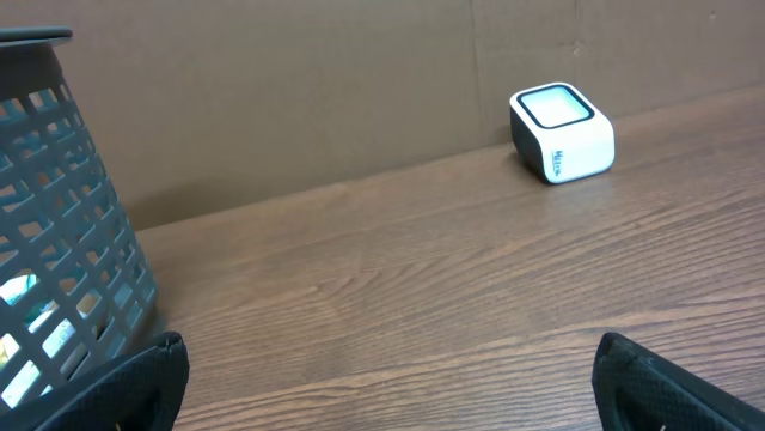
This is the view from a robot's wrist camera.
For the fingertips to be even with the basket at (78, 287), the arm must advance 16.2 centimetres.
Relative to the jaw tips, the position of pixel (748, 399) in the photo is lower.
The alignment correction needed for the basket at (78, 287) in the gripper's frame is 22.7 centimetres to the left and 10.1 centimetres down.
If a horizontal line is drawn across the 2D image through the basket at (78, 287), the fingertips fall below it.
